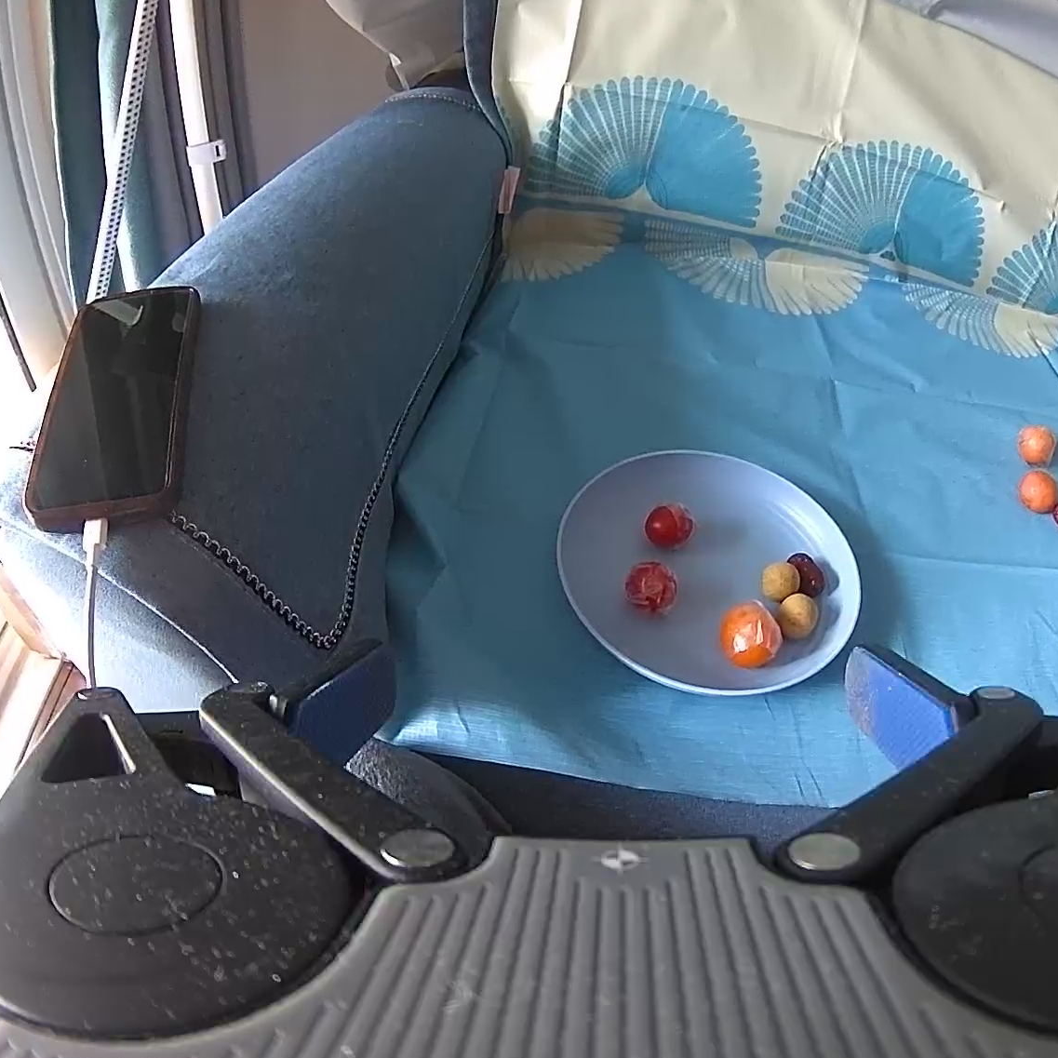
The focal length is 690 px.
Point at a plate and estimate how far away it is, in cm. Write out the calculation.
Location: (751, 515)
Edges: (558, 544), (859, 604)
Size in pixels = √((859 - 558)² + (604 - 544)²) = 307 px
Actual size ≈ 19.4 cm
Depth = focal length × actual size / size in pixels = 690 × 19.4 / 307 = 43.6 cm
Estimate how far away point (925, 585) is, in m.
0.46
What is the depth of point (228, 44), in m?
0.74
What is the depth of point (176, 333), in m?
0.29
